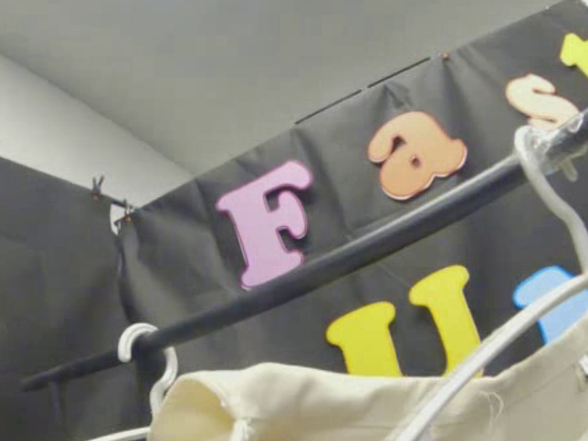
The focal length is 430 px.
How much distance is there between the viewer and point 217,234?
120.1cm

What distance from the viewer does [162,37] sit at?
2.01m

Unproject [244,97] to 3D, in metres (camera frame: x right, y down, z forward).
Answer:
(-0.268, -0.876, 2.561)

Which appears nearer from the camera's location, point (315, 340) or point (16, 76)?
point (315, 340)

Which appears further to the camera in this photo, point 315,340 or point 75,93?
point 75,93

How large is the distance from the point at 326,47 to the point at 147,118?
124.4 centimetres

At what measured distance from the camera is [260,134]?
2.85 metres

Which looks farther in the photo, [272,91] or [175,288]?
[272,91]

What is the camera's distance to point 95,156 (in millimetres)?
1866

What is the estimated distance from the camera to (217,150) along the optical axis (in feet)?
9.53

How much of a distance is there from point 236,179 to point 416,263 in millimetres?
628

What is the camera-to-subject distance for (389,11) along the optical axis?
7.403 ft

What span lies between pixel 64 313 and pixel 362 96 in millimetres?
1109

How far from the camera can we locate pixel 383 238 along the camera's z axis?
0.26 meters

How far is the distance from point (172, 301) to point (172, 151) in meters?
1.93

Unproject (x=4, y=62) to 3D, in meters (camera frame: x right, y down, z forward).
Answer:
(-1.331, -0.936, 1.569)

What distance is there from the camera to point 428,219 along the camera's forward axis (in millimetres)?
251
